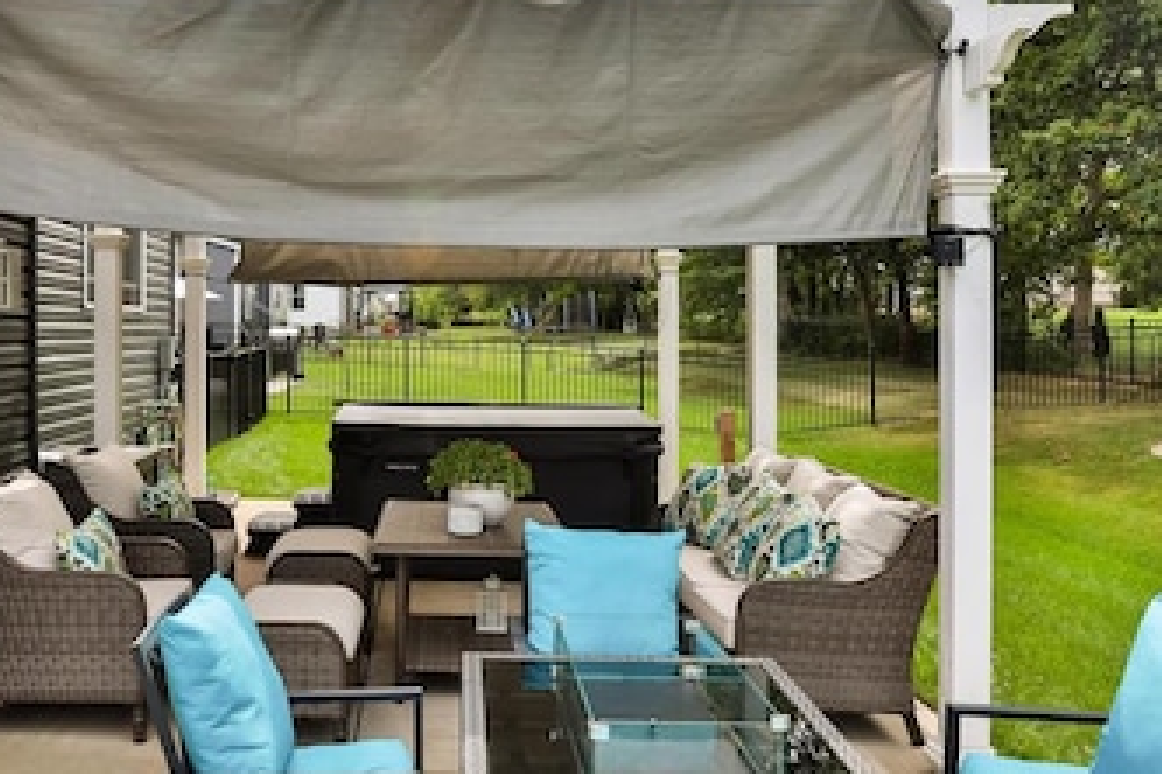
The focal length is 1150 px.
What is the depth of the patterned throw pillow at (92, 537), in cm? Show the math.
Endpoints: (56, 545), (121, 545)
True size ~ 28.6 cm
Size in the image = 121 - 56 = 65 px
Distance from the camera = focal length * true size / size in the image = 1150 * 28.6 / 65 = 506.0 cm
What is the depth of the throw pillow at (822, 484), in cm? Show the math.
Endpoints: (794, 459), (854, 486)
True size ~ 33.5 cm
Size in the image = sqrt((854 - 794)**2 + (486 - 459)**2) = 66 px
Distance from the camera = focal length * true size / size in the image = 1150 * 33.5 / 66 = 583.7 cm
